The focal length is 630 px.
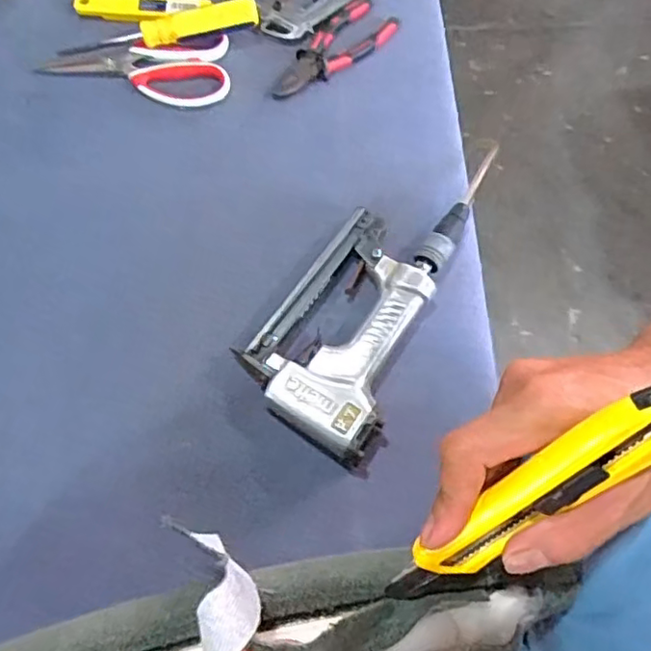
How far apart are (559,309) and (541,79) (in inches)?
24.78

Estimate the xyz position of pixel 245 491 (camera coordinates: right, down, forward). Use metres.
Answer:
(-0.065, 0.134, 0.509)

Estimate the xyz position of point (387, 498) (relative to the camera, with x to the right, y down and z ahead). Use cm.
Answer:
(5.1, 14.1, 51.5)

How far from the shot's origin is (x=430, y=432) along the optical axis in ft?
1.779

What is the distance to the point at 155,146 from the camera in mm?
601

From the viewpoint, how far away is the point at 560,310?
4.598 ft

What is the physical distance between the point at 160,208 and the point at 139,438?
0.212 meters

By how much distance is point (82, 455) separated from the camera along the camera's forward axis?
51.2cm

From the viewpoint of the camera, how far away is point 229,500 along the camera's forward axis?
0.506 m

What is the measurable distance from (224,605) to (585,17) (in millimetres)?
1872

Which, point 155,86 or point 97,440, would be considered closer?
point 97,440

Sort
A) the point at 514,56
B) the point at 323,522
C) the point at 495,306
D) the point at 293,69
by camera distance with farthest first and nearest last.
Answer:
1. the point at 514,56
2. the point at 495,306
3. the point at 293,69
4. the point at 323,522

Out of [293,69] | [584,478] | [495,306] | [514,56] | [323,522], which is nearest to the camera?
[584,478]

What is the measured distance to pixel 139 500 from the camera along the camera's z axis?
502mm

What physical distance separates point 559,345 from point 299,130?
0.920 m

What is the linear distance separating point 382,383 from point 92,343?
25.2 centimetres

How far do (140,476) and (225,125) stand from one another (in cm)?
33.5

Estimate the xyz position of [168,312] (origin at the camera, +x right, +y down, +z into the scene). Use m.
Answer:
(-0.138, -0.011, 0.555)

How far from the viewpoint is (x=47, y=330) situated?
0.546 metres

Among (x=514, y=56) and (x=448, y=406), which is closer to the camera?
(x=448, y=406)

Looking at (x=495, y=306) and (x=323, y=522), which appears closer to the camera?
(x=323, y=522)

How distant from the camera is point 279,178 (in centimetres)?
60.5

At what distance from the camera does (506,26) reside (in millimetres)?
1635
